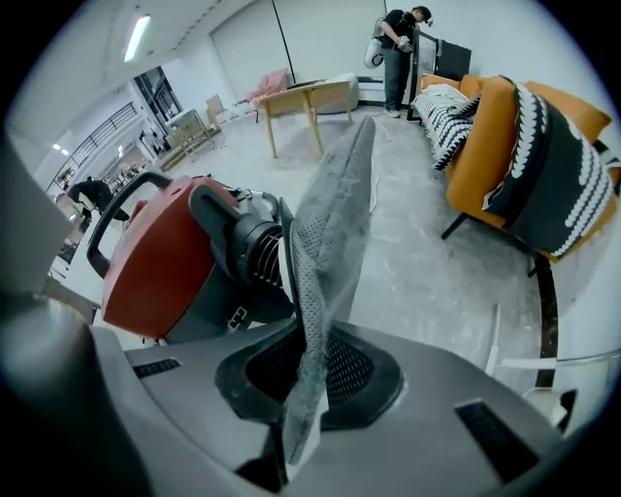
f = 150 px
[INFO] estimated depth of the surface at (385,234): 53 cm
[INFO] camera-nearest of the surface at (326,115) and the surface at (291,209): The surface at (291,209)
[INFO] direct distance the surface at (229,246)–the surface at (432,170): 109 cm
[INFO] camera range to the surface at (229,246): 11 cm
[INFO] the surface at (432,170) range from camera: 67 cm
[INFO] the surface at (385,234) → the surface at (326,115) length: 200 cm
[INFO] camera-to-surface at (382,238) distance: 52 cm
